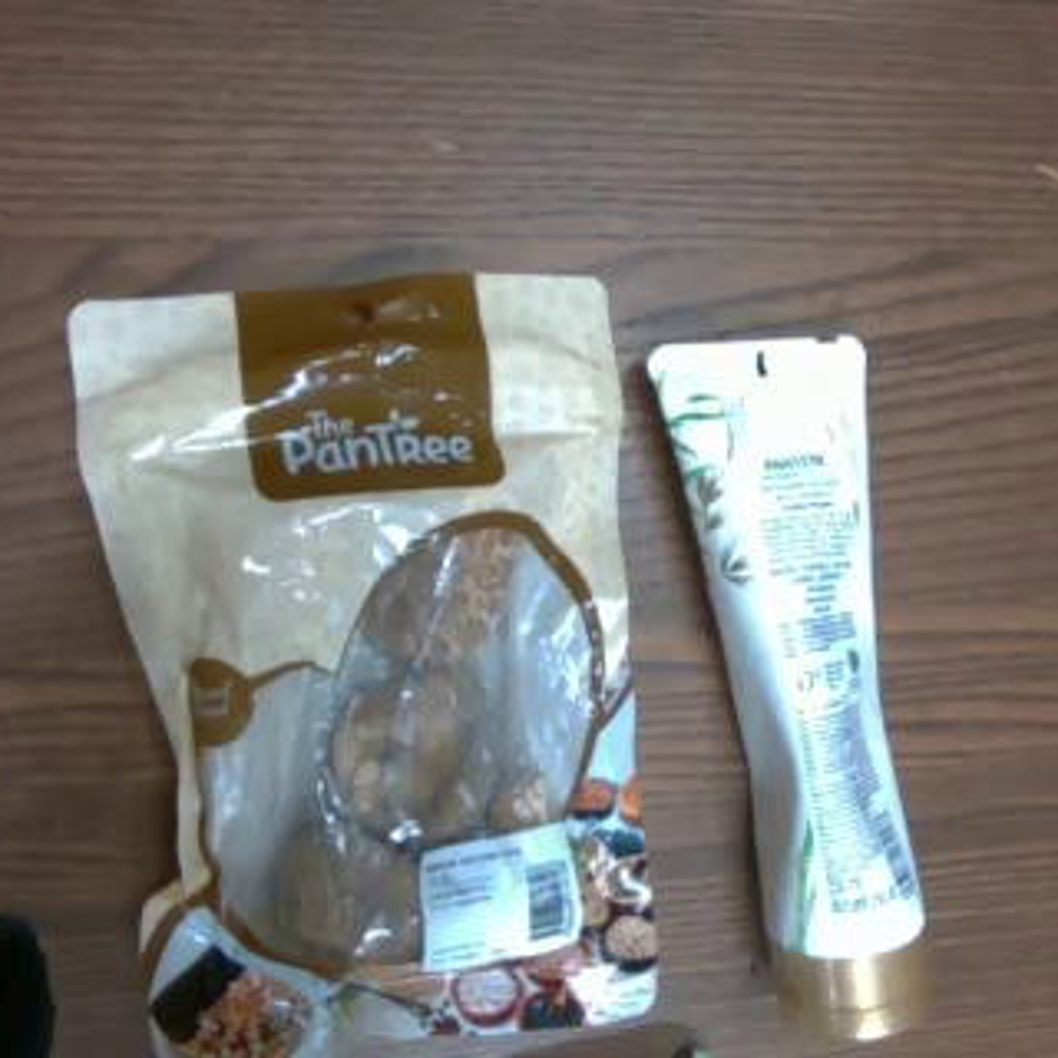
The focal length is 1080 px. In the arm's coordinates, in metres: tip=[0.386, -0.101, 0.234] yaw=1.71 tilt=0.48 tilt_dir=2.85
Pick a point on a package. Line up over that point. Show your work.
Package: at (352, 441)
Going straight down, the gripper lands at: (432, 695)
Gap right in the image ≈ -0.022 m
Gap up in the image ≈ 0.071 m
Image right, in the arm's axes = (cos(yaw), sin(yaw)) = (cos(1.71), sin(1.71)) = (-0.139, 0.990)
Image up, in the arm's axes = (-sin(yaw), cos(yaw)) = (-0.990, -0.139)
Move = gap right * image right + gap up * image up = -0.022 * (-0.139, 0.990) + 0.071 * (-0.990, -0.139) = (-0.067, -0.032) m
Goal = tip + move = (0.386, -0.101) + (-0.067, -0.032) = (0.319, -0.133) m
Length of the move = sqrt((-0.067)^2 + (-0.032)^2) = 0.074 m
Lined up already (within 0.02 m)? 0.074 >= 0.02, so no
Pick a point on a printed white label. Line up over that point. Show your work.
Printed white label: at (500, 881)
Going straight down, the gripper lands at: (432, 695)
Gap right in the image ≈ 0.021 m
Gap up in the image ≈ -0.055 m
Image right, in the arm's axes = (cos(yaw), sin(yaw)) = (cos(1.71), sin(1.71)) = (-0.139, 0.990)
Image up, in the arm's axes = (-sin(yaw), cos(yaw)) = (-0.990, -0.139)
Move = gap right * image right + gap up * image up = 0.021 * (-0.139, 0.990) + (-0.055) * (-0.990, -0.139) = (0.052, 0.028) m
Goal = tip + move = (0.386, -0.101) + (0.052, 0.028) = (0.438, -0.073) m
Length of the move = sqrt(0.052^2 + 0.028^2) = 0.059 m
Lined up already (within 0.02 m)? 0.059 >= 0.02, so no
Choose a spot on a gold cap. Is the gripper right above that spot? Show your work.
Gold cap: at (851, 996)
Going straight down, the gripper lands at: (432, 695)
Gap right in the image ≈ 0.119 m
Gap up in the image ≈ -0.087 m
Image right, in the arm's axes = (cos(yaw), sin(yaw)) = (cos(1.71), sin(1.71)) = (-0.139, 0.990)
Image up, in the arm's axes = (-sin(yaw), cos(yaw)) = (-0.990, -0.139)
Move = gap right * image right + gap up * image up = 0.119 * (-0.139, 0.990) + (-0.087) * (-0.990, -0.139) = (0.070, 0.130) m
Goal = tip + move = (0.386, -0.101) + (0.070, 0.130) = (0.456, 0.029) m
Length of the move = sqrt(0.070^2 + 0.130^2) = 0.148 m
Lined up (within 0.02 m)? 0.148 >= 0.02, so no
